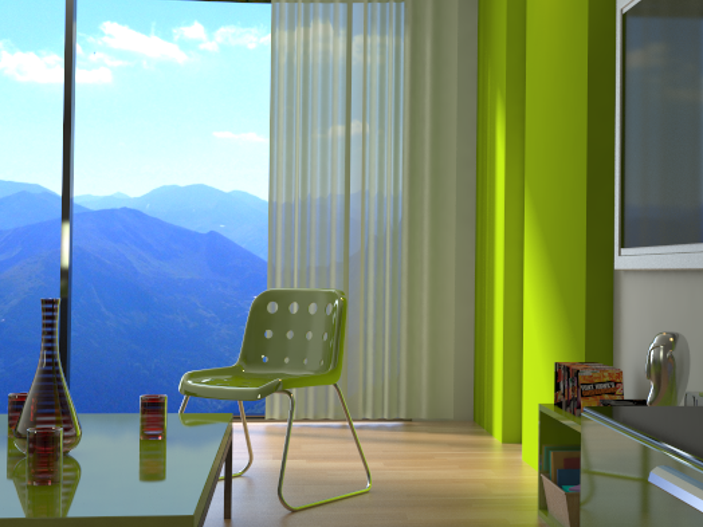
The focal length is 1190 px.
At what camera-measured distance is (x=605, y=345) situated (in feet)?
13.6

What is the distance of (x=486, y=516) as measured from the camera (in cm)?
401

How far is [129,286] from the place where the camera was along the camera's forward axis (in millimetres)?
12657

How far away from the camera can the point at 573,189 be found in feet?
14.2

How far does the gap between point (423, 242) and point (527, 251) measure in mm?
1392

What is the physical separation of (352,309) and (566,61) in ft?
7.83

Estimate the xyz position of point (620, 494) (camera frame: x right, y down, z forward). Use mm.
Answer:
(429, 368, 1874)

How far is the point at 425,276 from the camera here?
6.48 meters

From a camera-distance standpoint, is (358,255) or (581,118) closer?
(581,118)

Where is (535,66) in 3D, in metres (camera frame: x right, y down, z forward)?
(0.79, -0.84, 5.04)

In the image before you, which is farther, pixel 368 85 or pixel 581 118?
pixel 368 85

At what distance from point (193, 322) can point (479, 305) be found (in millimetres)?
6702

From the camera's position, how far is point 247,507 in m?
4.19

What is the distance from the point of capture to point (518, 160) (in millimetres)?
5749

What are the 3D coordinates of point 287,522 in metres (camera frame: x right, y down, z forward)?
(-0.21, 0.85, 3.94)

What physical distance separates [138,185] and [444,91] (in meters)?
6.74

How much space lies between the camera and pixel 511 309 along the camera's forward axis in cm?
574

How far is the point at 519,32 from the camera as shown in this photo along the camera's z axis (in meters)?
5.76

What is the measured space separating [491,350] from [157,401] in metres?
2.95

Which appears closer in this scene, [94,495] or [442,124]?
[94,495]

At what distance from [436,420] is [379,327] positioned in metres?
0.63

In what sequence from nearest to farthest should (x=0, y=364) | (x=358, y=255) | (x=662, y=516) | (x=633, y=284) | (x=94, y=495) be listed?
(x=662, y=516) < (x=94, y=495) < (x=633, y=284) < (x=358, y=255) < (x=0, y=364)

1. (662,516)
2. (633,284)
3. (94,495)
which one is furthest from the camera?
(633,284)
